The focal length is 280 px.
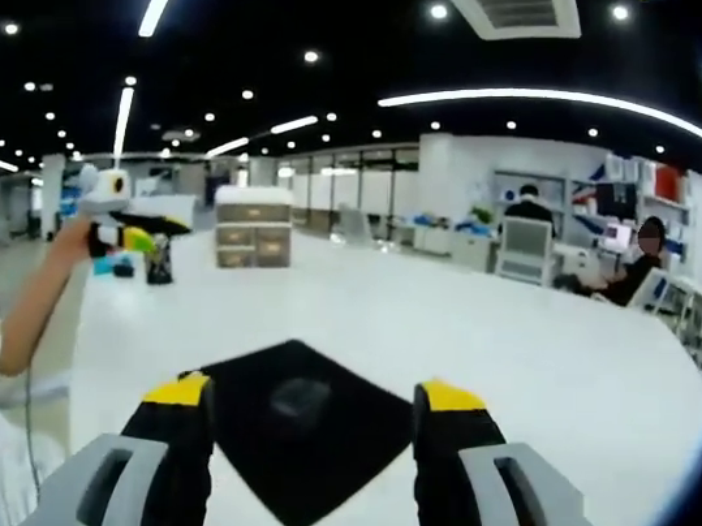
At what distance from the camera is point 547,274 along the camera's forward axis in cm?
187.0

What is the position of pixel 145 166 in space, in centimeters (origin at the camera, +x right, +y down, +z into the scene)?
(-529.3, -254.7, 539.1)

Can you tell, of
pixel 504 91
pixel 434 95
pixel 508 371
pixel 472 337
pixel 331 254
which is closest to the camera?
pixel 508 371

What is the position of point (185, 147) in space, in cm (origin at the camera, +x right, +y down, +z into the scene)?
(-400.6, -286.1, 547.4)

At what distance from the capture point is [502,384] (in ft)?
1.074

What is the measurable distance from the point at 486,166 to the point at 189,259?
517.8cm

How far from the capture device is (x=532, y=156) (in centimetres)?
393.2

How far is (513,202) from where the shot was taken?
14.148 ft

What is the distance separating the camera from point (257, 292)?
2.043ft

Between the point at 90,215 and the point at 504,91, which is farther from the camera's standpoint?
the point at 504,91

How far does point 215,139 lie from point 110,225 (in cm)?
656.4

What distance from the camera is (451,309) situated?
0.606 m

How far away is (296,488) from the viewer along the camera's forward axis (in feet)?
0.562

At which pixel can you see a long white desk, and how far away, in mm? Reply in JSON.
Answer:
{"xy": [430, 324], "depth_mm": 525}

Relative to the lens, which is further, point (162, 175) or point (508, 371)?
point (162, 175)

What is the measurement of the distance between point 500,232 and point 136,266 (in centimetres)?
315.3

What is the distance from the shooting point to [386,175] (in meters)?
5.776

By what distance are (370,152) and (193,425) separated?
6231 mm
